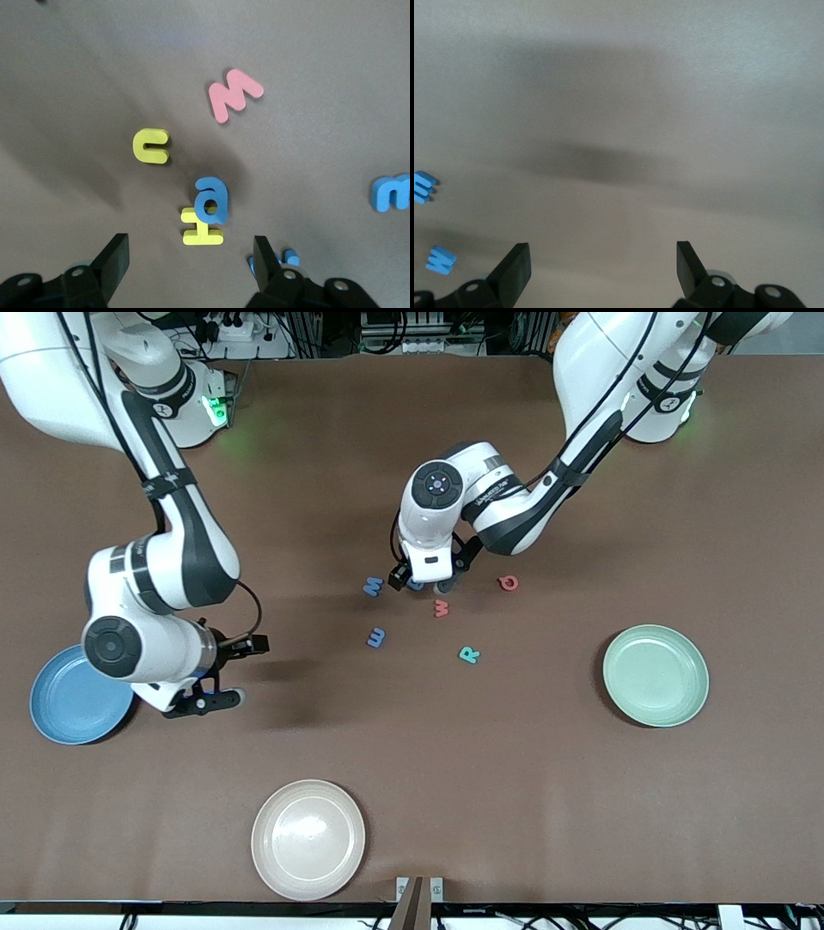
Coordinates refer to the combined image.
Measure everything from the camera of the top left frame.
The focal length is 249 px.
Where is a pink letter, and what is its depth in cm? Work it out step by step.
Pixel: (233, 93)
Edge pixels: (212, 107), (252, 78)
Apparent size = √((252 − 212)² + (107 − 78)²) = 49 px
Real size ≈ 3.1 cm
Distance from the camera = focal length × real size / apparent size = 249 × 3.1 / 49 = 15.8 cm
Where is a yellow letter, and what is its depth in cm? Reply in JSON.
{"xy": [201, 228], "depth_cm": 19.0}
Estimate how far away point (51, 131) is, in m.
0.18
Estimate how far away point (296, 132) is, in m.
0.17
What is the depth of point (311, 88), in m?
0.16
